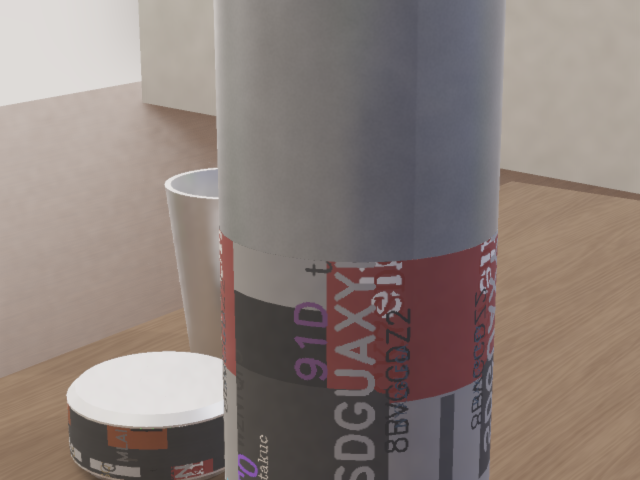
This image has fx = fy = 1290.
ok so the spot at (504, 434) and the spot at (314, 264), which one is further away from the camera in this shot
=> The spot at (504, 434)
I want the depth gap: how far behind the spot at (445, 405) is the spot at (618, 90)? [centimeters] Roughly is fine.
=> 385 centimetres
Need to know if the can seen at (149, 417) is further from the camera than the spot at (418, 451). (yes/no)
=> Yes
